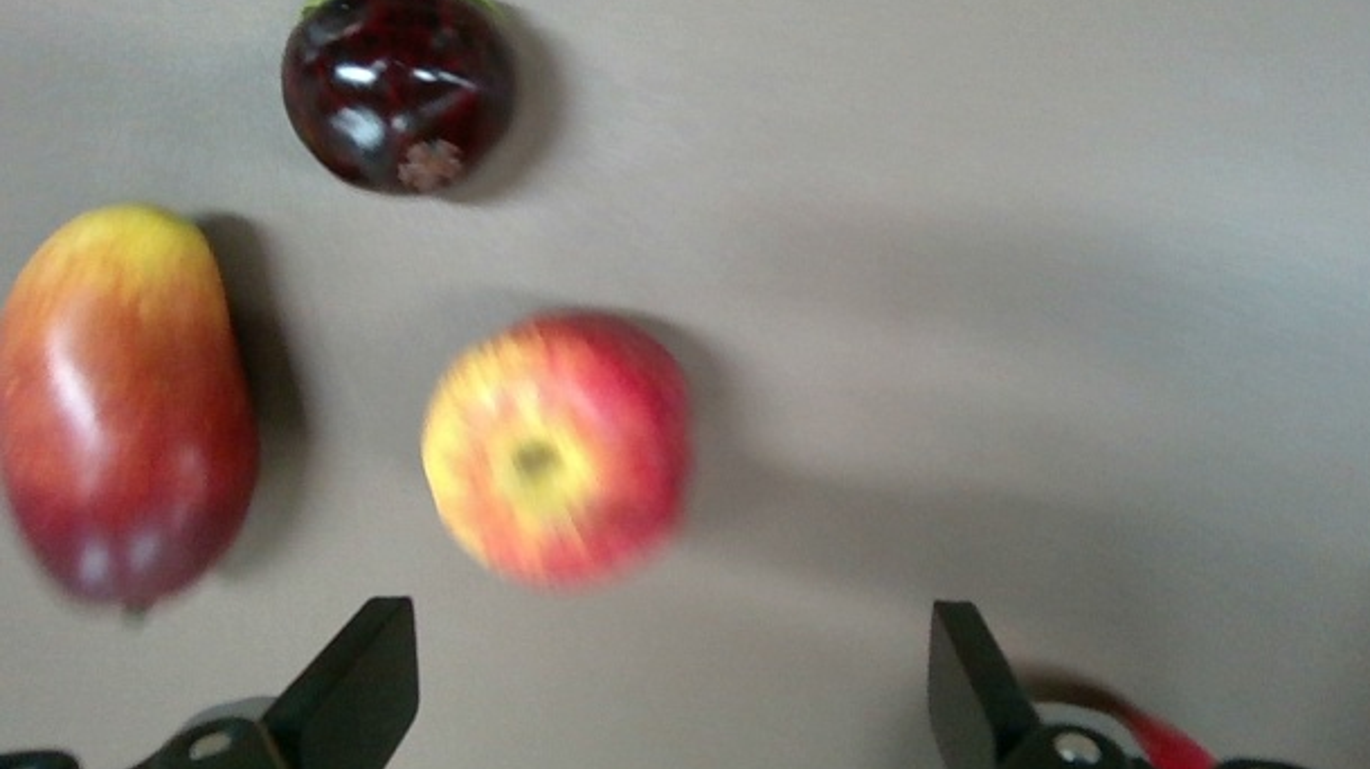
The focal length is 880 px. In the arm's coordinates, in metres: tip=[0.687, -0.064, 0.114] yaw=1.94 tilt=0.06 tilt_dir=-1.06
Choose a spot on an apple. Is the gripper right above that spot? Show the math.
Apple: at (556, 421)
Spot straight below the gripper: (718, 477)
Error right in the image ≈ -0.035 m
Error up in the image ≈ 0.033 m
Image right, in the arm's axes = (cos(yaw), sin(yaw)) = (cos(1.94), sin(1.94)) = (-0.361, 0.933)
Image up, in the arm's axes = (-sin(yaw), cos(yaw)) = (-0.933, -0.361)
Move = error right × image right + error up × image up = -0.035 × (-0.361, 0.933) + 0.033 × (-0.933, -0.361) = (-0.018, -0.045) m
Goal = tip + move = (0.687, -0.064) + (-0.018, -0.045) = (0.669, -0.109) m
Distance to move = √((-0.018)² + (-0.045)²) = 0.048 m
Lined up (within 0.02 m)? 0.048 ≥ 0.02, so no
